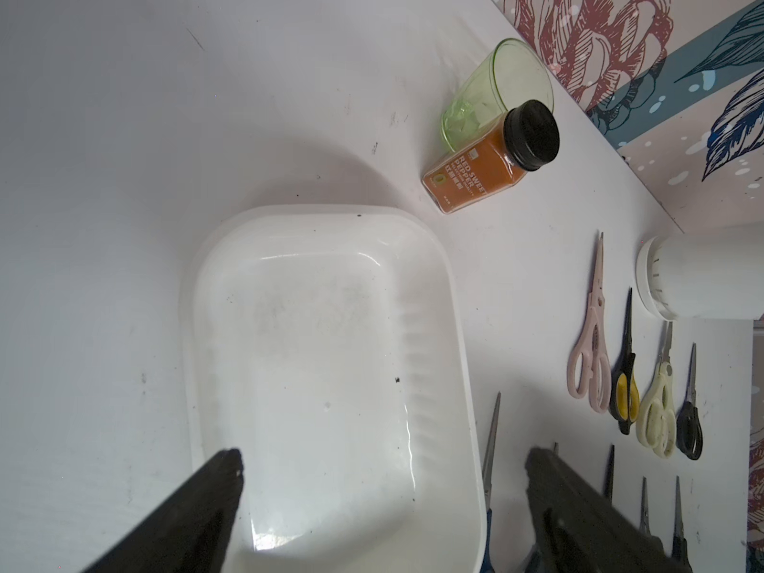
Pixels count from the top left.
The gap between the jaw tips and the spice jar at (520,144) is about 8 in.
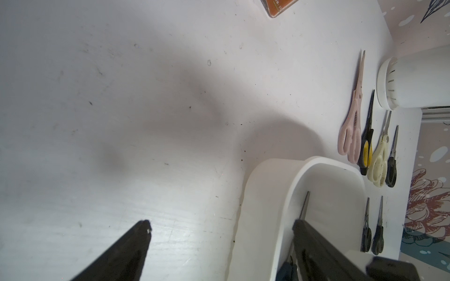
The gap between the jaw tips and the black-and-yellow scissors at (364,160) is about 15 in.
